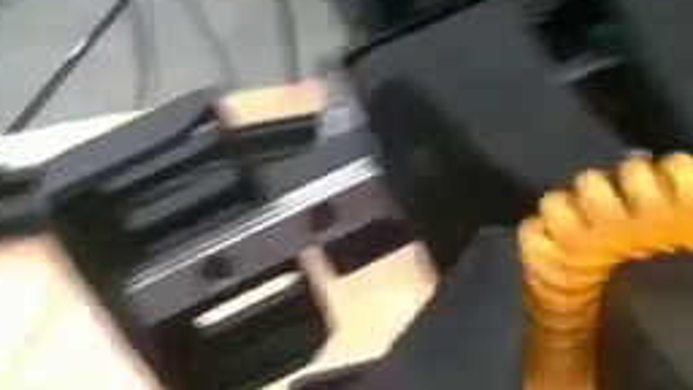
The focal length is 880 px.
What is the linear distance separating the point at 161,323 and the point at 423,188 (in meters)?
0.055

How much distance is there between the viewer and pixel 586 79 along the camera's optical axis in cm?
15.1

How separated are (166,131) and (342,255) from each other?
4.0 centimetres

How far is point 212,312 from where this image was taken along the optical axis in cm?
16.9

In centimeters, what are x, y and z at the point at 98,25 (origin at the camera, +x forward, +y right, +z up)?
(387.1, -104.9, 73.2)

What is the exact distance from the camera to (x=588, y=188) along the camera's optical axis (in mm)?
96

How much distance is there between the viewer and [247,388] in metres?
0.181

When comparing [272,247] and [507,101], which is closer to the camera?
[507,101]

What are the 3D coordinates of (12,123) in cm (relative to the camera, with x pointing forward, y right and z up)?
(312.4, -111.8, 25.1)

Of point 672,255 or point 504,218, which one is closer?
point 672,255

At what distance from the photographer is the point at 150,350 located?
168 millimetres

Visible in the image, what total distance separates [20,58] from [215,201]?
3811mm

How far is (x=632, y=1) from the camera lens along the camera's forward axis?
0.467ft

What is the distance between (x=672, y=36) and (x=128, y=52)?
3.519 m

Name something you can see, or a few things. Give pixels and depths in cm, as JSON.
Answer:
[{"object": "arched orange coil", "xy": [556, 255], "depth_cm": 9.6}]

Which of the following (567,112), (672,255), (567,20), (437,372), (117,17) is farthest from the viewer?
(117,17)

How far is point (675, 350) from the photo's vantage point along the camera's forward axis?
0.237ft

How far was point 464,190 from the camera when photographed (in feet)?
0.467
